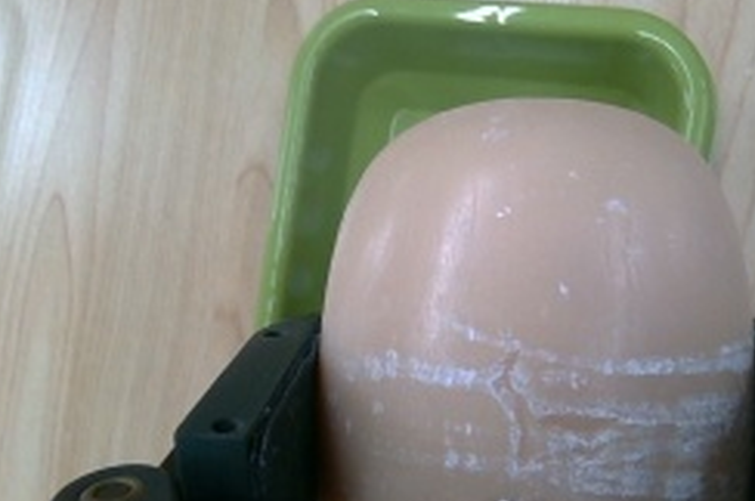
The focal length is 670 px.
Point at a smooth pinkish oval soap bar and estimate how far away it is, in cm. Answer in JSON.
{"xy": [536, 326], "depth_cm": 7.0}
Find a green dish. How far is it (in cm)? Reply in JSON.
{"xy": [406, 57], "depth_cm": 15.0}
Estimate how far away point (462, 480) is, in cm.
7.3
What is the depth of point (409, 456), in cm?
7.4
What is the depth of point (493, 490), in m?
0.07
